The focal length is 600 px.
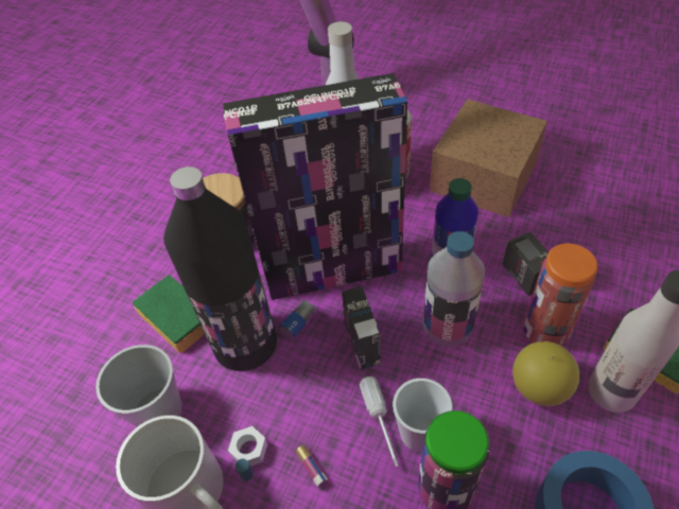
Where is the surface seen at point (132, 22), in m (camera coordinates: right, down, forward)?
(-0.469, -0.525, 1.373)

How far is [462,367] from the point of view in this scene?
780mm

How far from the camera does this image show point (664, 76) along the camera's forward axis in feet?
3.738

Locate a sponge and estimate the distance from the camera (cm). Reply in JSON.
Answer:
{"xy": [170, 313], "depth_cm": 82.5}

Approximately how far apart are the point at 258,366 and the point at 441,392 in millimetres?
254

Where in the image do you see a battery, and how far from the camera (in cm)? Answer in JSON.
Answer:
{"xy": [297, 319], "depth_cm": 81.3}

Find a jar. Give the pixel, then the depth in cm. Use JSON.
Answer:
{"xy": [560, 294], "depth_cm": 69.1}

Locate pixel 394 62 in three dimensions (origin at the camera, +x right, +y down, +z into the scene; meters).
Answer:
(0.112, -0.393, 1.220)

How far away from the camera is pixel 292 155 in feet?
2.192

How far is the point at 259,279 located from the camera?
0.709 metres

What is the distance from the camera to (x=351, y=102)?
2.132ft

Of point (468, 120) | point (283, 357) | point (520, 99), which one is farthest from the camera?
point (520, 99)

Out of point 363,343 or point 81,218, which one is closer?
point 363,343

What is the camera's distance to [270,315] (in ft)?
2.536

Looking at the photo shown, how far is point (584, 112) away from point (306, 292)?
62.7cm

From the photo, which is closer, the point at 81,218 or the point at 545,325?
the point at 545,325

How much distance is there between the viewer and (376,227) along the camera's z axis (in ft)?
2.603

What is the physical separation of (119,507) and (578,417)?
0.555m

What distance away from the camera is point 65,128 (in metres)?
1.144

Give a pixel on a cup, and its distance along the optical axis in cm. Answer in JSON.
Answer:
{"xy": [418, 409], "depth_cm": 72.7}

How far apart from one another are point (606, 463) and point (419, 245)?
15.72 inches
